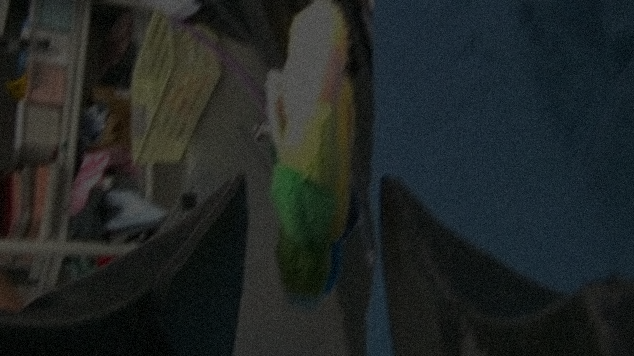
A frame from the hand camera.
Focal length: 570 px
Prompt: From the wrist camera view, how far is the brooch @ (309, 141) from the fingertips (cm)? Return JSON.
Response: {"answer_cm": 4.7}

